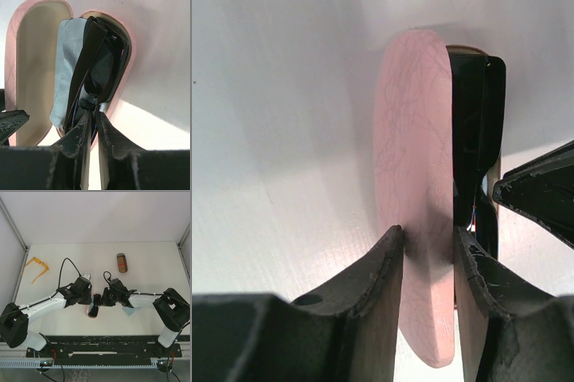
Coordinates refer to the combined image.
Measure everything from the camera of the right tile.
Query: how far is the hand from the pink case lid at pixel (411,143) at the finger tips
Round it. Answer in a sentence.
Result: Right now, the pink case lid at pixel (411,143) is 4 centimetres from the gripper tips.
